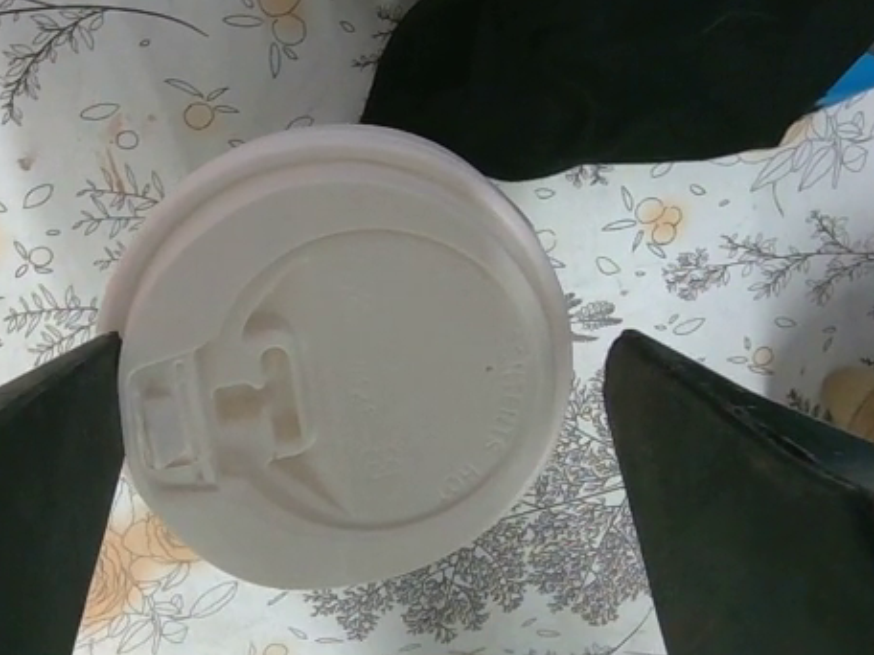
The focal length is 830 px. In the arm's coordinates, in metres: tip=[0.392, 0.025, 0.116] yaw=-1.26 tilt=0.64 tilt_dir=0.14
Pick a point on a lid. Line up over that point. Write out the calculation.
Lid: pixel (336, 301)
Going straight down, the gripper lands at: (365, 350)
Gap right in the picture ≈ -0.006 m
Gap up in the picture ≈ 0.011 m
Picture right, in the arm's axes = (cos(yaw), sin(yaw)) = (cos(-1.26), sin(-1.26)) = (0.306, -0.952)
Picture up, in the arm's axes = (-sin(yaw), cos(yaw)) = (0.952, 0.306)
Move = gap right × picture right + gap up × picture up = -0.006 × (0.306, -0.952) + 0.011 × (0.952, 0.306) = (0.009, 0.009) m
Goal = tip + move = (0.392, 0.025) + (0.009, 0.009) = (0.401, 0.034) m
Length of the move = √(0.009² + 0.009²) = 0.013 m
Lined up to begin with (within 0.02 m)? 0.013 < 0.02, so yes
